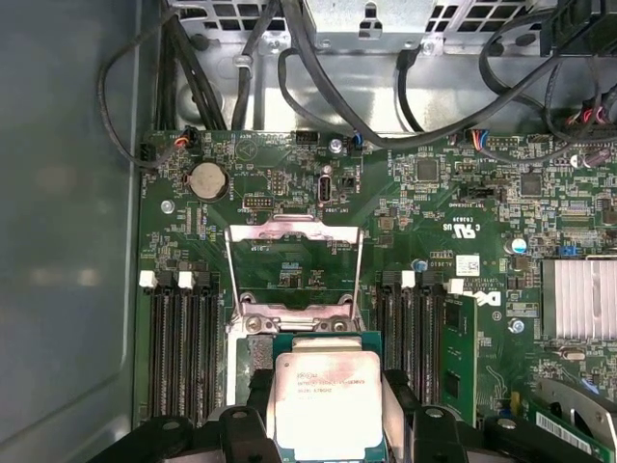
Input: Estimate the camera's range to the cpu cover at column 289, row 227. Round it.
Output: 21 cm
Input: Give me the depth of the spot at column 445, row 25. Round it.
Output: 22 cm
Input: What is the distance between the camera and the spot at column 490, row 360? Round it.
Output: 21 cm
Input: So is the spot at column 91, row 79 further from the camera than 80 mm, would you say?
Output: yep
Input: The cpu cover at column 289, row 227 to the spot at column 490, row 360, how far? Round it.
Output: 13 cm
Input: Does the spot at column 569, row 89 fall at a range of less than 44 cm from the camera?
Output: yep
